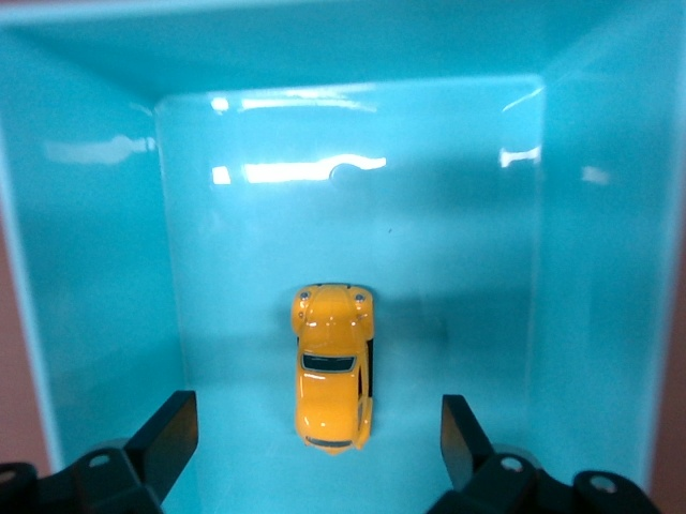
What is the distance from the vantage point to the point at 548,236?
0.735ft

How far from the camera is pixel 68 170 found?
0.175m

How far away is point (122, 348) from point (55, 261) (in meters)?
0.060

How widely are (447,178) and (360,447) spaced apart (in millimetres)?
167

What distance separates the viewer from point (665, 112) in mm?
148

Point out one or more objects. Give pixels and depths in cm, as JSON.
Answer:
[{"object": "yellow beetle car", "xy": [333, 375], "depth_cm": 22.0}, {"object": "teal bin", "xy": [98, 269], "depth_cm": 19.3}]

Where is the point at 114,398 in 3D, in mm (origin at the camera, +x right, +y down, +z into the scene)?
(-115, 68, 203)

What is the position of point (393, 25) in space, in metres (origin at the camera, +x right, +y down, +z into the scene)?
(0.018, -0.090, 0.157)

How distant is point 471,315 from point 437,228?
0.055 m

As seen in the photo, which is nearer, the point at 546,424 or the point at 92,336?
the point at 92,336

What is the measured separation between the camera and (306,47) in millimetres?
175

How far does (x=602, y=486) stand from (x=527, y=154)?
0.565ft

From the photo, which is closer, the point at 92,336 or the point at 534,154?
the point at 92,336

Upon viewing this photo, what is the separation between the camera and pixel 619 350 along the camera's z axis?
180 mm

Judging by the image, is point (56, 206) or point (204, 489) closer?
point (56, 206)

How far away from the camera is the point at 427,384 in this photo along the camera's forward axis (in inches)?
9.99

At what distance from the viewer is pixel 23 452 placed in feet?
0.948

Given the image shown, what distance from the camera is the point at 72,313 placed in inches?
7.00
